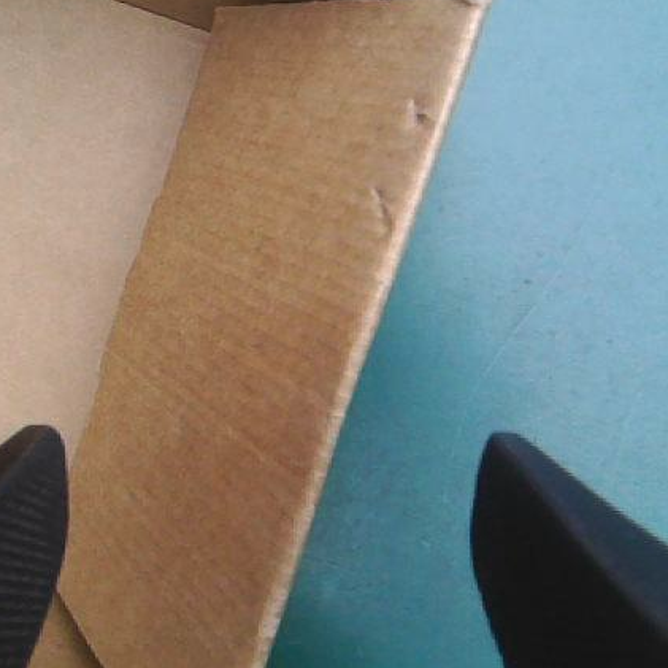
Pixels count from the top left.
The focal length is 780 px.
**gripper to the brown cut-board box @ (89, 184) move?? left right up down fwd back
Round it.**
left 0.06 m, up 0.01 m and forward 0.16 m

